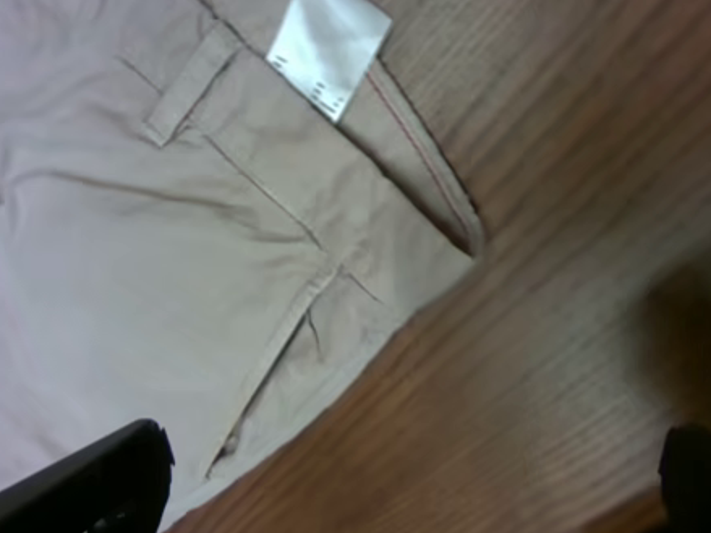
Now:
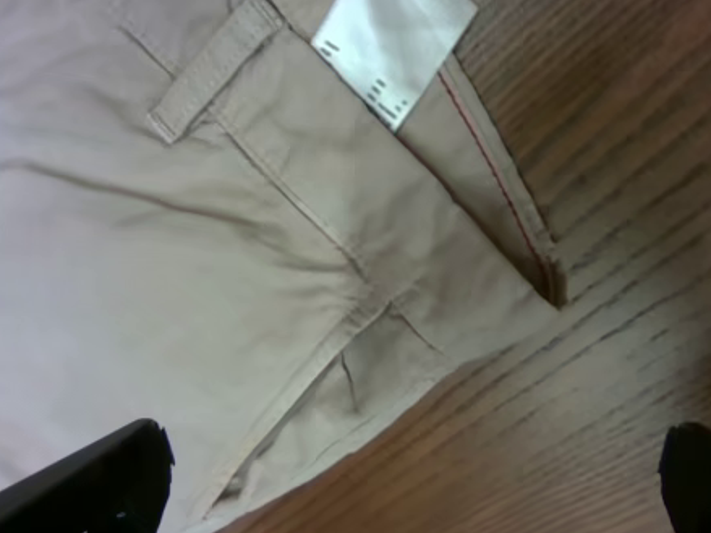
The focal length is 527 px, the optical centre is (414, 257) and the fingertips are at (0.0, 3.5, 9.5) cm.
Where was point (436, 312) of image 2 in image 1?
[375, 267]
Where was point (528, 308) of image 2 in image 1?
[446, 258]
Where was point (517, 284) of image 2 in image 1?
[435, 238]
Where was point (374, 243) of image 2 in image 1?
[324, 215]
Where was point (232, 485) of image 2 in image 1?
[229, 444]
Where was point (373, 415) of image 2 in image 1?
[338, 366]
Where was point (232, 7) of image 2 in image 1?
[202, 35]
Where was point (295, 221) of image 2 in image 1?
[262, 202]
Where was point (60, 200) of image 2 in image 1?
[78, 198]
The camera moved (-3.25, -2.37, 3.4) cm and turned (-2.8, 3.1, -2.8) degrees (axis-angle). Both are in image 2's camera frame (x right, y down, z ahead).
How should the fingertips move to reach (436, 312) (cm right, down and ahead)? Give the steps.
Same point in image 1: (375, 267)
Lens distortion: small
Without the rotation = (375, 267) rotated by (2.8, -3.1, 2.8) degrees = (346, 239)
Disparity in x = 346 − 436 = -90 px
Pixels from centre = 346 − 414 = -68 px
Depth = (focal length × move right − pixels from centre × move ahead) ÷ disparity = (527 × (-3.25) − (-68) × 3.4) ÷ (-90) = (-1712.75 − (-231.2)) ÷ (-90) = -1481.55 ÷ (-90) = 16.5 cm
Right of the camera = (x − centre x) × depth ÷ focal length = (436 − 414) × 16.5 ÷ 527 = 0.7 cm
Down from the camera = (y − centre y) × depth ÷ focal length = (312 − 257) × 16.5 ÷ 527 = 1.7 cm
From the fingertips = (right, down, depth) − fingertips = (0.7, 1.7, 16.5) − (0.0, 3.5, 9.5) = (0.7, -1.8, 7.0) cm
Would the fingertips close on that exact spot? no
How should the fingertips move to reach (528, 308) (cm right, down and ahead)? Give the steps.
Same point in image 1: (446, 258)
Lens distortion: small
Without the rotation = (446, 258) rotated by (2.8, -3.1, 2.8) degrees = (418, 233)
Disparity in x = 418 − 528 = -110 px
Pixels from centre = 418 − 414 = 4 px
Depth = (focal length × move right − pixels from centre × move ahead) ÷ disparity = (527 × (-3.25) − 4 × 3.4) ÷ (-110) = (-1712.75 − 13.6) ÷ (-110) = -1726.35 ÷ (-110) = 15.7 cm
Right of the camera = (x − centre x) × depth ÷ focal length = (528 − 414) × 15.7 ÷ 527 = 3.4 cm
Down from the camera = (y − centre y) × depth ÷ focal length = (308 − 257) × 15.7 ÷ 527 = 1.5 cm
From the fingertips = (right, down, depth) − fingertips = (3.4, 1.5, 15.7) − (0.0, 3.5, 9.5) = (3.4, -2.0, 6.2) cm
Would the fingertips close on that exact spot? no
